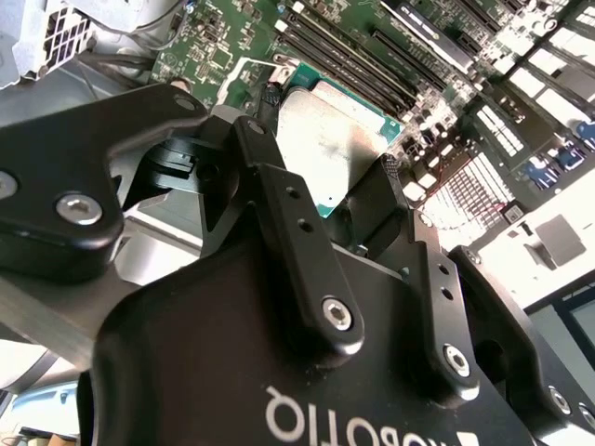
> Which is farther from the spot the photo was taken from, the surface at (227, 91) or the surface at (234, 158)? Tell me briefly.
The surface at (227, 91).
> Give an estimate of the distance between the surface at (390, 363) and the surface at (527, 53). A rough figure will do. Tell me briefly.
Just about 15 inches.
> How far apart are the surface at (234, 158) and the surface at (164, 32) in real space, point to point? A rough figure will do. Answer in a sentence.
It's about 12 inches.
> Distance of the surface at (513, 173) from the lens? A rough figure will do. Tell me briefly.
12 inches, roughly.
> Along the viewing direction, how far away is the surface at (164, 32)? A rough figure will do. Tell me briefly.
About 13 inches from the camera.
